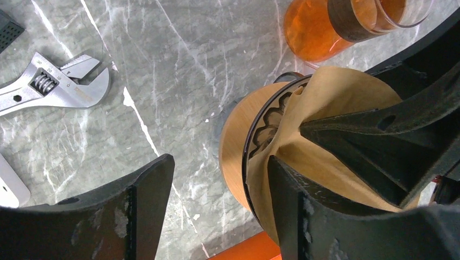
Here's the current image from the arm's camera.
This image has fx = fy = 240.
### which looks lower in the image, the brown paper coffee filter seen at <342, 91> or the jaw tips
the jaw tips

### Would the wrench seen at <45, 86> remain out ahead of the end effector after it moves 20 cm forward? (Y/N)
N

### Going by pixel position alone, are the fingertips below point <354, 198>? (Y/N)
N

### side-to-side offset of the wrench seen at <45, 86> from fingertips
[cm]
left 17.2 cm

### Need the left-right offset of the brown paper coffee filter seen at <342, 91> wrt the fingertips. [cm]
right 6.5 cm

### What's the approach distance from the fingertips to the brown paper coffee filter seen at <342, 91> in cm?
about 1.2 cm

